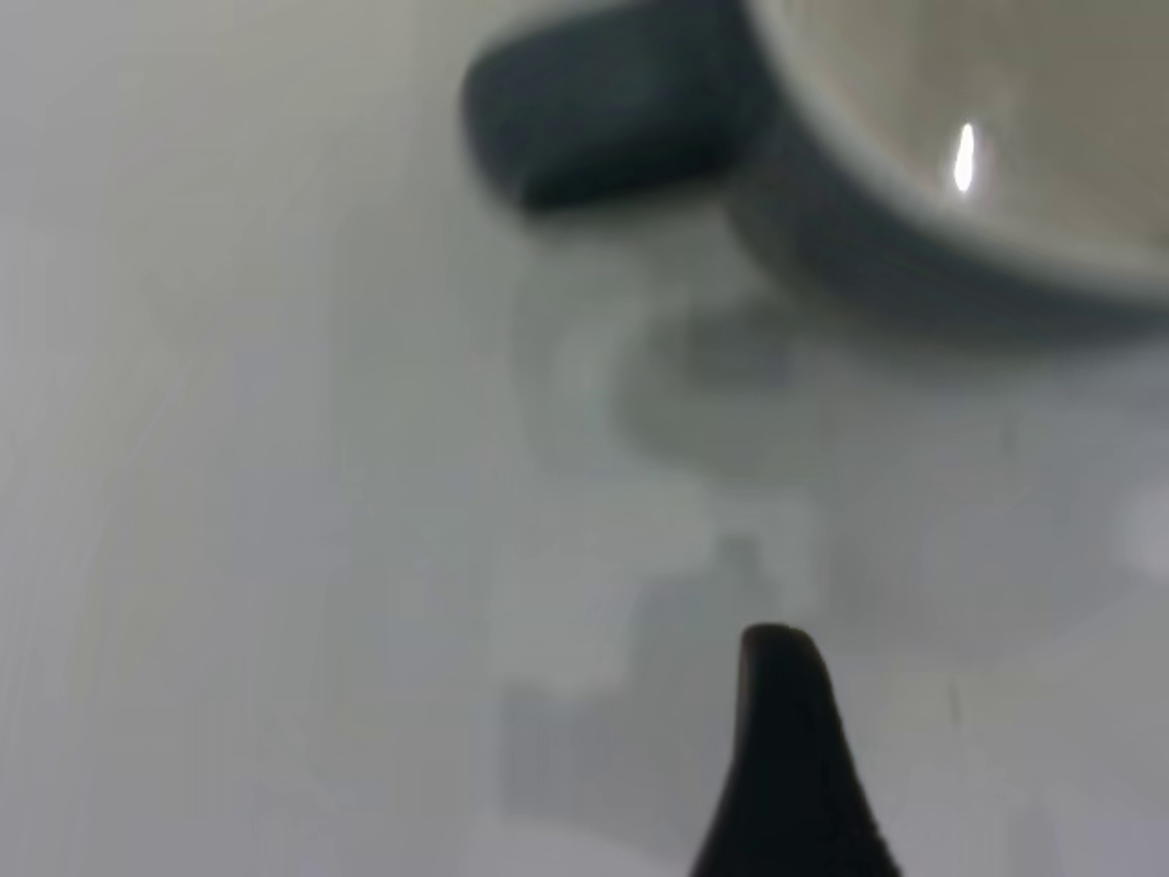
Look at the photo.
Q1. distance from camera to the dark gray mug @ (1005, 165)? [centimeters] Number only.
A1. 20.9

